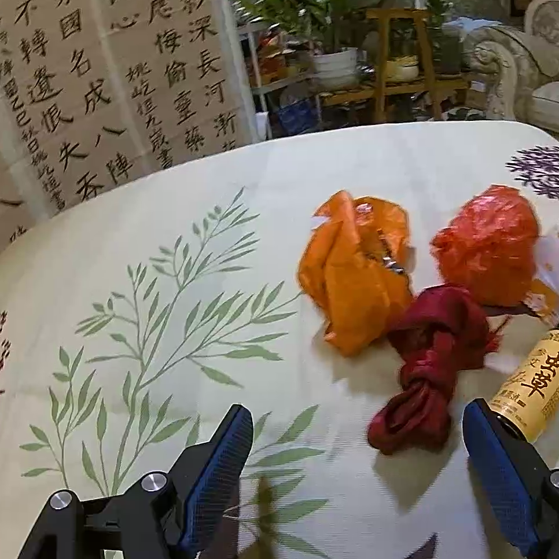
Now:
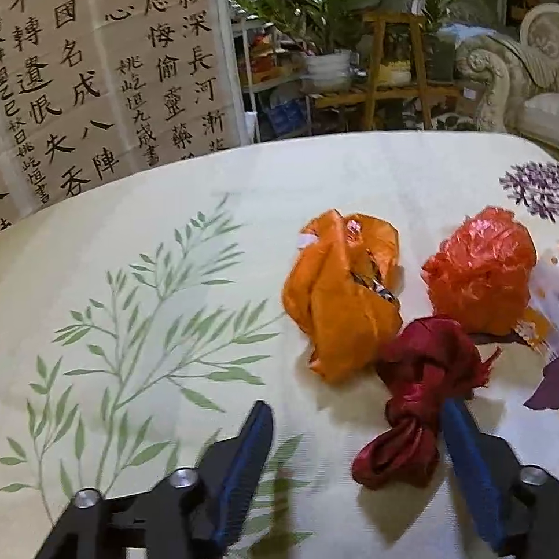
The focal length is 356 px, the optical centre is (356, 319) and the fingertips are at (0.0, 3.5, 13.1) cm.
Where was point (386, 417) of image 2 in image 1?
[399, 383]
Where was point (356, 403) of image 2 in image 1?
[371, 373]
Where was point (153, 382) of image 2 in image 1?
[174, 363]
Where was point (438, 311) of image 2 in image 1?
[448, 281]
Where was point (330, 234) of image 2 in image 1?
[341, 213]
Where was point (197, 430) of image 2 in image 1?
[216, 405]
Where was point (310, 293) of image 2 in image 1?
[323, 269]
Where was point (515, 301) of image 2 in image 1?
[522, 272]
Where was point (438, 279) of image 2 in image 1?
[447, 253]
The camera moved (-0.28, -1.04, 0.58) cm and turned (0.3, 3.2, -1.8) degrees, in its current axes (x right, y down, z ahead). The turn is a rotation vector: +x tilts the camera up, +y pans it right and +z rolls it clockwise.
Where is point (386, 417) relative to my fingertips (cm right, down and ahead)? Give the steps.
In image 1: (399, 383)
Lens distortion: too large to triangulate
Estimated depth ~ 13.9 cm
Right of the camera ~ 1.2 cm
Down from the camera ~ 4.0 cm
From the fingertips = (right, down, depth) - fingertips = (1.2, 4.0, 13.9) - (0.0, 3.5, 13.1) = (1.2, 0.5, 0.8) cm
Is that point where the fingertips would close? maybe
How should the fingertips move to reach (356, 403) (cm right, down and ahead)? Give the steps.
In image 1: (371, 373)
Lens distortion: small
With the camera's turn undone = (371, 373) rotated by (-0.3, -3.2, 1.8) degrees = (349, 375)
Disparity in y = 375 - 403 = -28 px
Pixels from centre = 375 - 319 = 56 px
Depth = (focal length * move down - pixels from centre * move ahead) / disparity = (356 * (-1.04) - 56 * 0.58) / (-28) = (-370.24 - 32.48) / (-28) = -402.72 / (-28) = 14.4 cm
Right of the camera = (x - centre x) * depth / focal length = (356 - 356) * 14.4 / 356 = 0.0 cm
Down from the camera = (y - centre y) * depth / focal length = (403 - 319) * 14.4 / 356 = 3.4 cm
From the fingertips = (right, down, depth) - fingertips = (0.0, 3.4, 14.4) - (0.0, 3.5, 13.1) = (0.0, -0.1, 1.3) cm
Is that point where the fingertips would close? maybe
